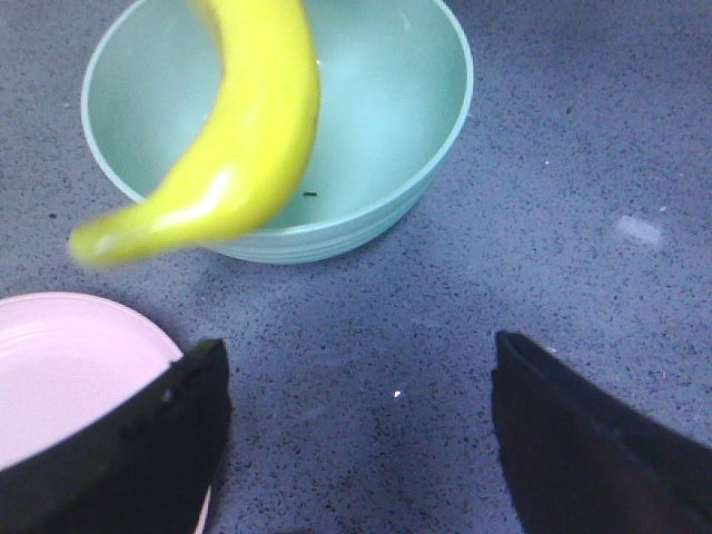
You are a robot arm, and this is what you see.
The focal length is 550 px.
Is the spot at column 141, row 326 at a shallower depth than the spot at column 566, row 23?
(1) Yes (2) No
Answer: (1) Yes
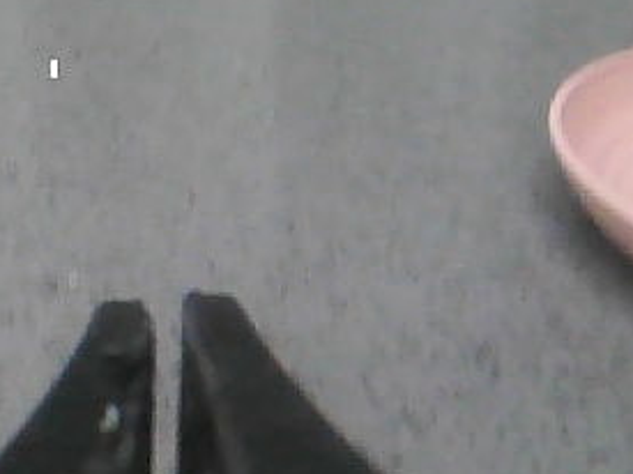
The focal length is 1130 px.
Is the spot at column 611, row 417 at a shallower depth than the spot at column 535, row 242?
(1) No (2) Yes
Answer: (2) Yes
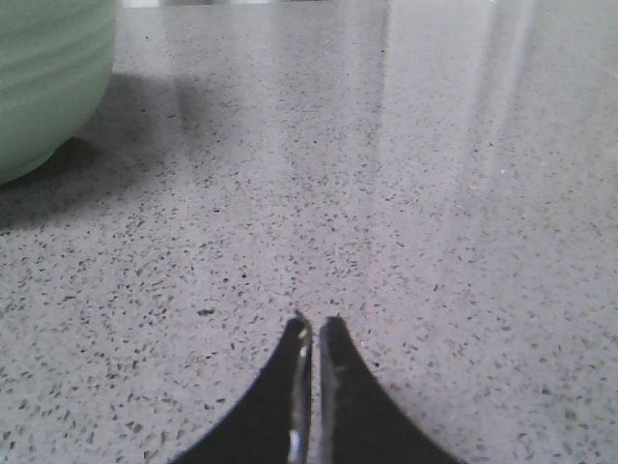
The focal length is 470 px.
Is the spot at column 26, row 275 at a shallower depth than the spot at column 541, row 387?
(1) No (2) Yes
Answer: (1) No
